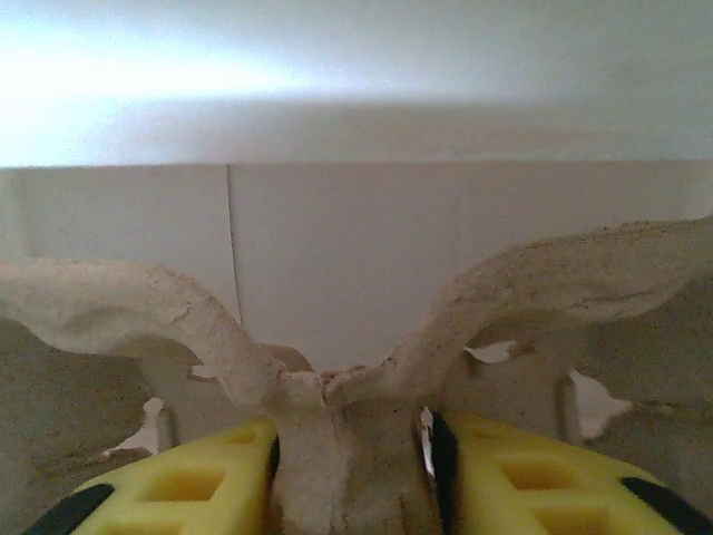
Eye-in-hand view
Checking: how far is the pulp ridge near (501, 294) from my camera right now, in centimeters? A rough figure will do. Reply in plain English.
The pulp ridge near (501, 294) has a depth from the camera of 7 cm.

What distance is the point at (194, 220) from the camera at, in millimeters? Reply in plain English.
Seen from the camera, the point at (194, 220) lies at a depth of 135 mm.

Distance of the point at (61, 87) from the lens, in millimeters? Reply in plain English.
The camera sees the point at (61, 87) at a depth of 129 mm.

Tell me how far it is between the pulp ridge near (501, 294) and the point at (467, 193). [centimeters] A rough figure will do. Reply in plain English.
In the real scene, the pulp ridge near (501, 294) and the point at (467, 193) are separated by 7 cm, point to point.

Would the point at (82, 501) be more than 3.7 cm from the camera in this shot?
yes

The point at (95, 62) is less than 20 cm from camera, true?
yes

